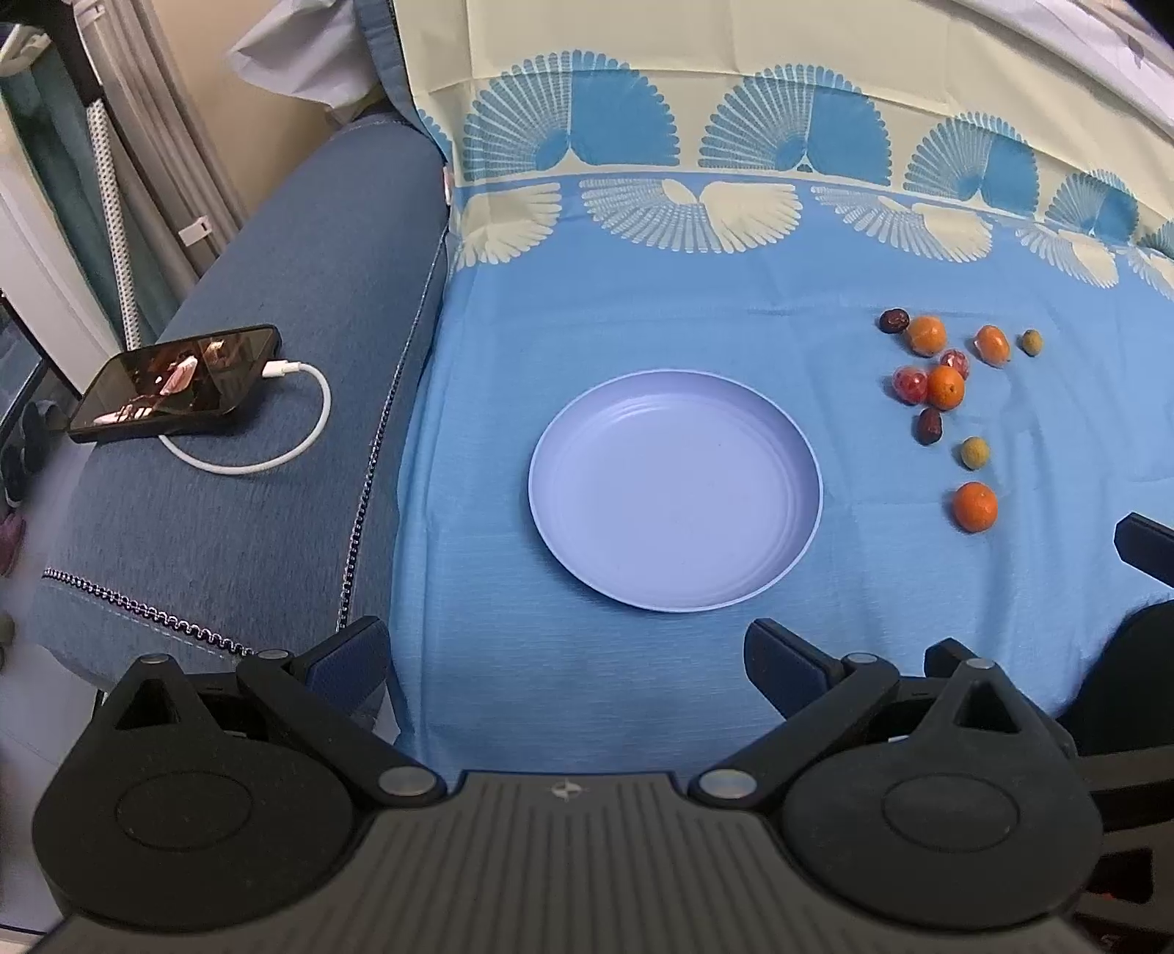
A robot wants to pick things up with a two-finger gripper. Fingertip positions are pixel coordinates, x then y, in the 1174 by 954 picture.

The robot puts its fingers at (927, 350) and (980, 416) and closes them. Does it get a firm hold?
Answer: No

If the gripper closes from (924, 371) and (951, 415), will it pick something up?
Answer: Yes

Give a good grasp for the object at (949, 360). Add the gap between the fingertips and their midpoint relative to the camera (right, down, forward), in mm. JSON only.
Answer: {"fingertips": [[927, 367], [955, 417]], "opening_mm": 59, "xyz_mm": [319, -86, 387]}

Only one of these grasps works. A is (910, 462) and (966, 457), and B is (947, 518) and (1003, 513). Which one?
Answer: B

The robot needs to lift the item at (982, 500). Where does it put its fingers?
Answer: [[966, 478], [980, 545]]

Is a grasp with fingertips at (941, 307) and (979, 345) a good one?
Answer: No

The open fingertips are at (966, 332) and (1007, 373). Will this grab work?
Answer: Yes

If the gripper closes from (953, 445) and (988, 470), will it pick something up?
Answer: Yes

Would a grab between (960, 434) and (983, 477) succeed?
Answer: Yes

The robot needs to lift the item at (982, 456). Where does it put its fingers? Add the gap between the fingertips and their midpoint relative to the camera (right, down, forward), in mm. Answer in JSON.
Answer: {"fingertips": [[941, 440], [1002, 470]], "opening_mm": 62, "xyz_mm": [322, -28, 351]}

